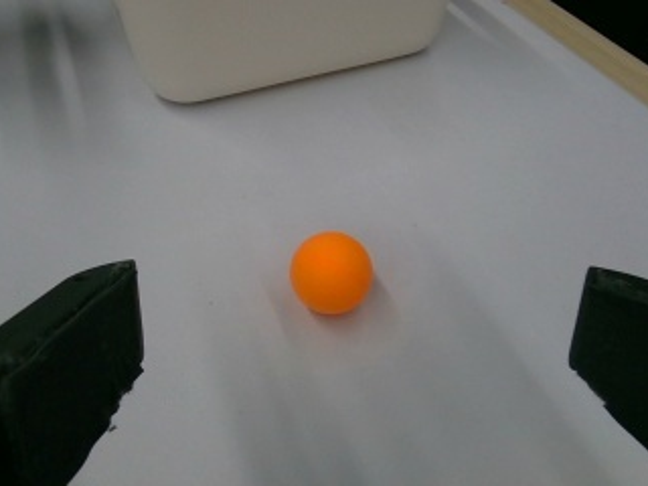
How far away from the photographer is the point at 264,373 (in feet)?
0.662

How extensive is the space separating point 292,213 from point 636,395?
20.2 centimetres

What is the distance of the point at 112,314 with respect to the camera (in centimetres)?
7.6

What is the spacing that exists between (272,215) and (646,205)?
229 mm

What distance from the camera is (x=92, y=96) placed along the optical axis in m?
0.313

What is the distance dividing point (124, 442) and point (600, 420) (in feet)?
0.672

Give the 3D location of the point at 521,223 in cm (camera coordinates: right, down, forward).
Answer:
(11.5, -1.1, 26.0)

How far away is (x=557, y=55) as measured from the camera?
37.3cm

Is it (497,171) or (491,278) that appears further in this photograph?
(497,171)

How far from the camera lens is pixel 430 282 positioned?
0.233 m

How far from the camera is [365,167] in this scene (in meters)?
0.284

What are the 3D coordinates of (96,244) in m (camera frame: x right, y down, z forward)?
(-0.126, 0.001, 0.239)

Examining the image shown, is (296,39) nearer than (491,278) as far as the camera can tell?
No

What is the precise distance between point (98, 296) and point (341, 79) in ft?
0.990

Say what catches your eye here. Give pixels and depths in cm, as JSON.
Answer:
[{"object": "bin", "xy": [278, 39], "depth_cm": 29.2}, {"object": "ball", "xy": [333, 272], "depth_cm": 19.7}]

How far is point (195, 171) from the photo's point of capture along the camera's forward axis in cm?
27.4

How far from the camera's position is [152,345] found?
0.682 ft

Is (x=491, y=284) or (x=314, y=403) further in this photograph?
(x=491, y=284)
